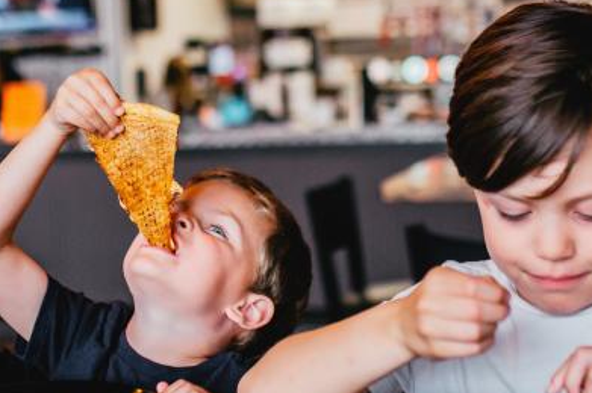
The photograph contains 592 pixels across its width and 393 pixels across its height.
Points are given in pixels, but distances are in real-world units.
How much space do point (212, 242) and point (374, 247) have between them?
3568 millimetres

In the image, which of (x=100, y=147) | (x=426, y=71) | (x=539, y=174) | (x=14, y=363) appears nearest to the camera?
(x=539, y=174)

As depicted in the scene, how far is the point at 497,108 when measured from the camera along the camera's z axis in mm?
1287

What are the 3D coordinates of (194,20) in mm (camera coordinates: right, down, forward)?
(-777, -1352, 8308)

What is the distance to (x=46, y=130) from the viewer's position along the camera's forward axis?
1626 mm

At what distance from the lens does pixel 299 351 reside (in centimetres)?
134

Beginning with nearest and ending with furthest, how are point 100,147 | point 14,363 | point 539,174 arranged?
1. point 539,174
2. point 100,147
3. point 14,363

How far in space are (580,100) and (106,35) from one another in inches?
237

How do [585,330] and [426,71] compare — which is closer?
[585,330]

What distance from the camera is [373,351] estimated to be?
4.16ft

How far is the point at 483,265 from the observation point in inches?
63.3

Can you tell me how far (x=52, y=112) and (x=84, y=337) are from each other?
1.29 ft

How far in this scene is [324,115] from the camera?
677 centimetres

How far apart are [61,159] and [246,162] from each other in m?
0.90

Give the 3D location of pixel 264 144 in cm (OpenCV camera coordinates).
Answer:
(-15, -25, 510)

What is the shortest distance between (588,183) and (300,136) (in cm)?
389

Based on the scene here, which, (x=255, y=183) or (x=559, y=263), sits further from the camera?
(x=255, y=183)

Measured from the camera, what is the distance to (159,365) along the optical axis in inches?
66.3

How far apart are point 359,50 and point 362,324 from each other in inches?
275

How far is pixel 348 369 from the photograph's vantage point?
4.21ft

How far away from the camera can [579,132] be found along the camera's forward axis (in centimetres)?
126

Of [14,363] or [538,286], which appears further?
[14,363]

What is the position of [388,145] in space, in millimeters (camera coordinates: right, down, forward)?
(421, -232, 4953)
